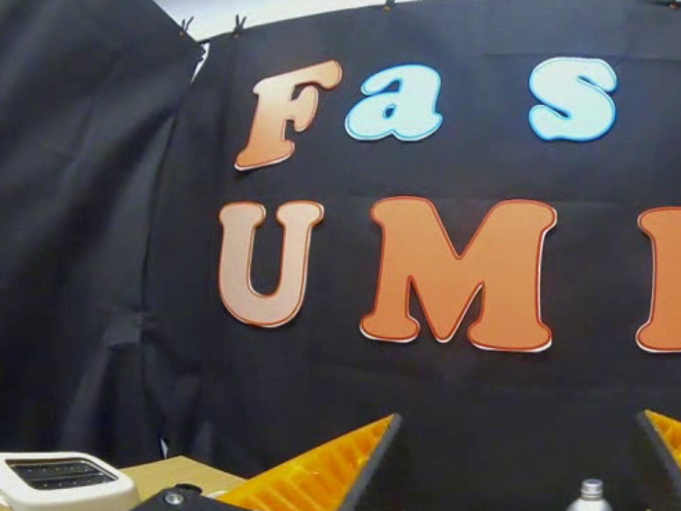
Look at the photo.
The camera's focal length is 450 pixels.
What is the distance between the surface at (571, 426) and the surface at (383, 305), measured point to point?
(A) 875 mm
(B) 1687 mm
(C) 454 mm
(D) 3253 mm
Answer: C
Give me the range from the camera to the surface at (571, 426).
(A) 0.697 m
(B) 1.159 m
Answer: A
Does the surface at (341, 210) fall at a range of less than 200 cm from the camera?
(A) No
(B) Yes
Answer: B
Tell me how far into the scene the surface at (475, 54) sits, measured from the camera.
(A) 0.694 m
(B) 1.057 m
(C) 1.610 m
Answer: B
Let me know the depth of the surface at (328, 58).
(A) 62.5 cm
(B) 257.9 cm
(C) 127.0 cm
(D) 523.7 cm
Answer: C
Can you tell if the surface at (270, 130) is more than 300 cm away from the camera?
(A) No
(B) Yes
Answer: A
